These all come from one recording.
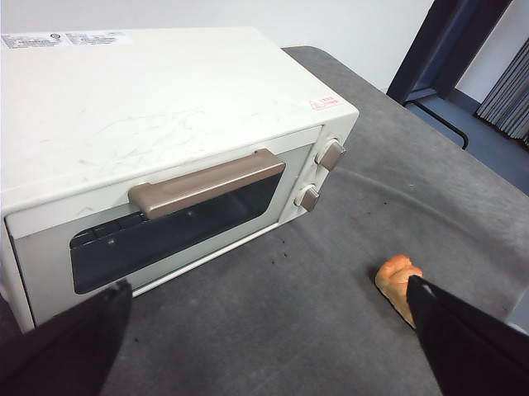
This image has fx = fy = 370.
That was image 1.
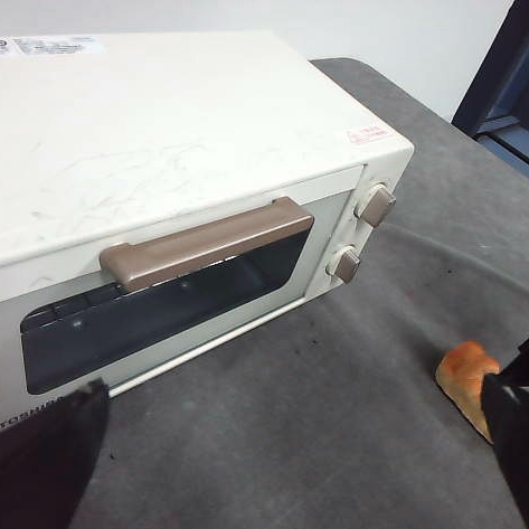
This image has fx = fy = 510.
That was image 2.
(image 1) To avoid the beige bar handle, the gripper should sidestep right.
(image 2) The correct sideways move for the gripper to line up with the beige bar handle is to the left.
